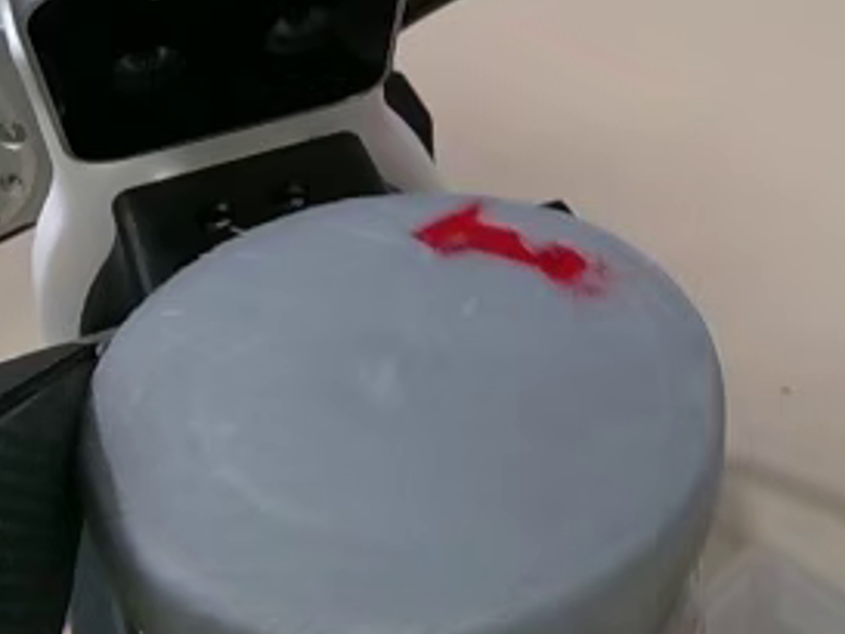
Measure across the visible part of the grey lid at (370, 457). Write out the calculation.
True size ≈ 4.5 cm
Edges: (88, 457), (719, 457)
Size in pixels = 719 - 88 = 631 px
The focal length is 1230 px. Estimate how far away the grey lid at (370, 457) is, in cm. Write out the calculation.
Distance = focal length * true size / size in pixels = 1230 * 4.5 / 631 = 8.8 cm
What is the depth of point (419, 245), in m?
0.10
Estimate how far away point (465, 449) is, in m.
0.08
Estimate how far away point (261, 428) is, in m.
0.09
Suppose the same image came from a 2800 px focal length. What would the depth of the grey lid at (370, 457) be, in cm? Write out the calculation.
Distance = focal length * true size / size in pixels = 2800 * 4.5 / 631 = 20.0 cm
